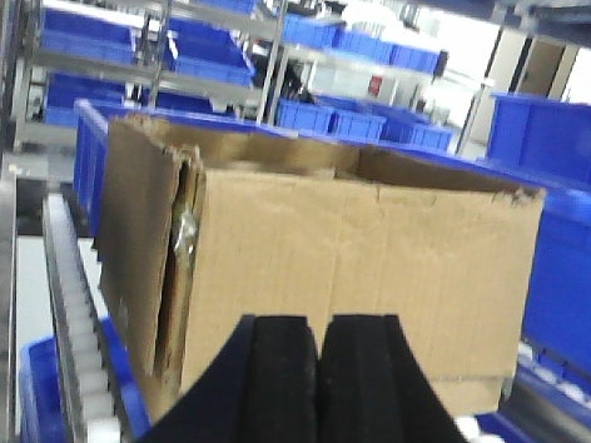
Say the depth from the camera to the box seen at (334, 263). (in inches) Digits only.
17.8
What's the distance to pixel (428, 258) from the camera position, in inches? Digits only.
19.1
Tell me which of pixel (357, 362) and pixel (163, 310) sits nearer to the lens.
pixel (357, 362)
